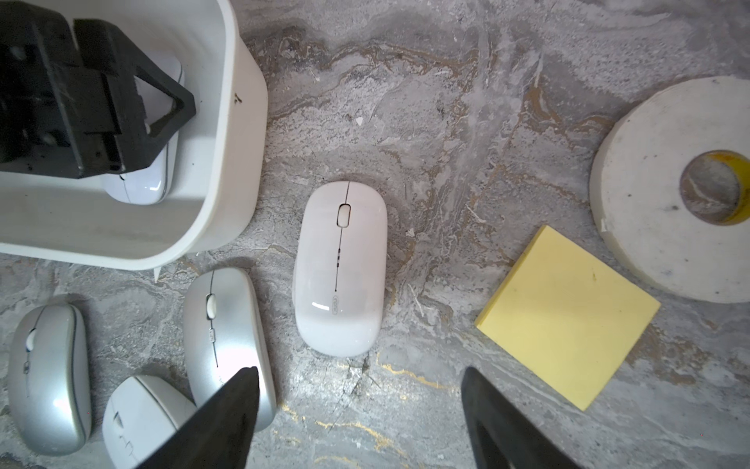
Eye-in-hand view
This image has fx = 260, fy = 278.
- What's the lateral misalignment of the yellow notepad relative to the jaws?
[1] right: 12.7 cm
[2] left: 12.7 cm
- [1]
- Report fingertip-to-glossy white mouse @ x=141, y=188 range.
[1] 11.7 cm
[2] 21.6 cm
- [2]
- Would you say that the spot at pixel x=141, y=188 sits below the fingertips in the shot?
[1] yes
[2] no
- [2]
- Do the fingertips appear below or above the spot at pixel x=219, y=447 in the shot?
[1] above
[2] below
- [1]
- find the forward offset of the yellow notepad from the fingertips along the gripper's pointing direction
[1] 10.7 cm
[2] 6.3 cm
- [2]
